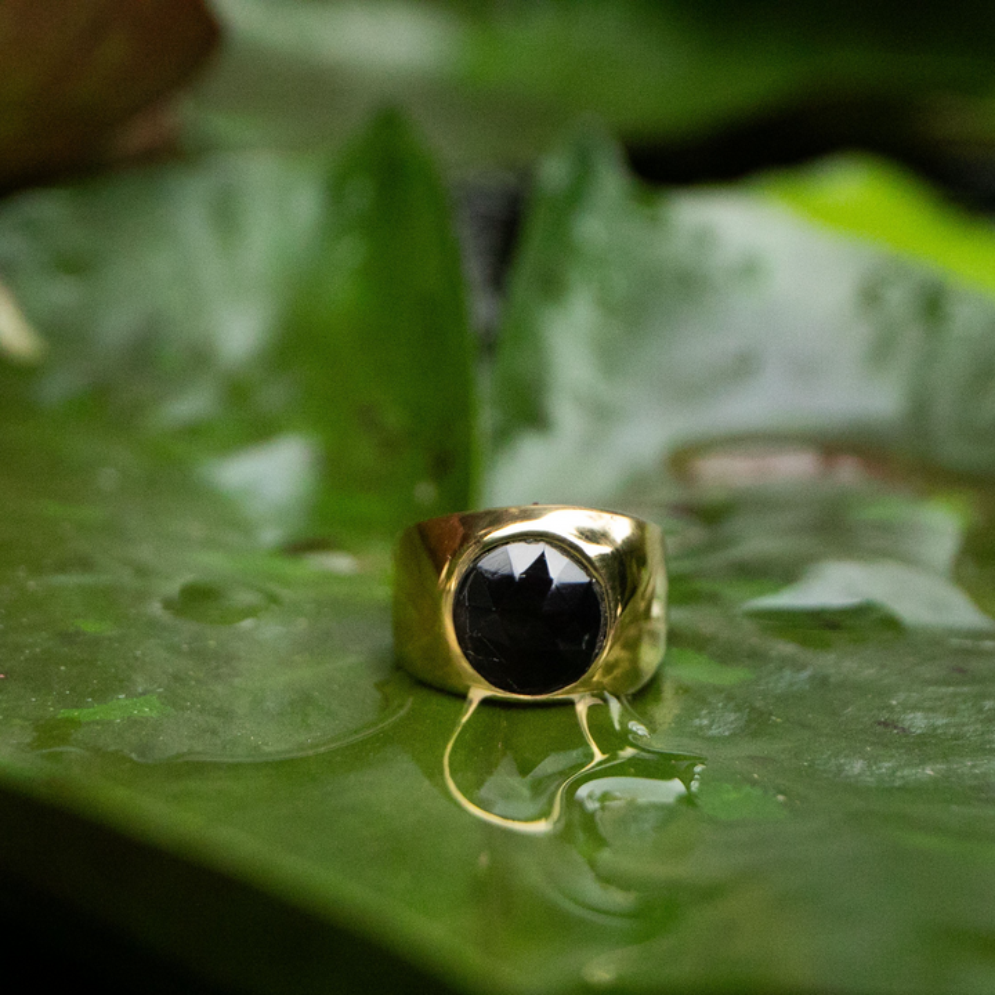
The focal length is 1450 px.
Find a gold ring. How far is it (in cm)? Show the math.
Position in the image: (529, 601)
Edge pixels: (394, 601), (662, 601)
Size in pixels = 662 - 394 = 268 px
Real size: about 2.2 cm
Distance = focal length * real size / size in pixels = 1450 * 2.2 / 268 = 11.9 cm
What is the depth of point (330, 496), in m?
0.143
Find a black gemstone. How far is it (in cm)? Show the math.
Position in the image: (529, 618)
Edge pixels: (492, 549), (565, 686)
Size in pixels = sqrt((565 - 492)^2 + (686 - 549)^2) = 155 px
Real size: about 1.3 cm
Distance = focal length * real size / size in pixels = 1450 * 1.3 / 155 = 12.2 cm
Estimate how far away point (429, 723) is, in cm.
10.9
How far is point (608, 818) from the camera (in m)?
0.098
